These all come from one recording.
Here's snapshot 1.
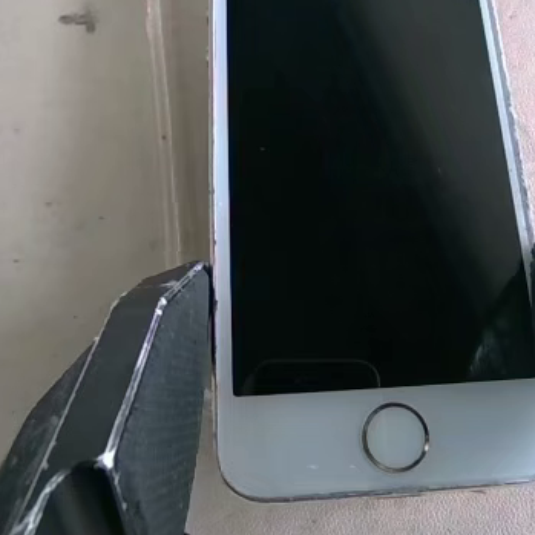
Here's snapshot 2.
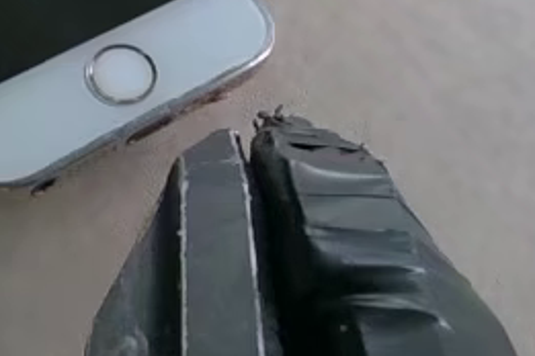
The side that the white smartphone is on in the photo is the left.
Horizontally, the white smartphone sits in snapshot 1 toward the right.
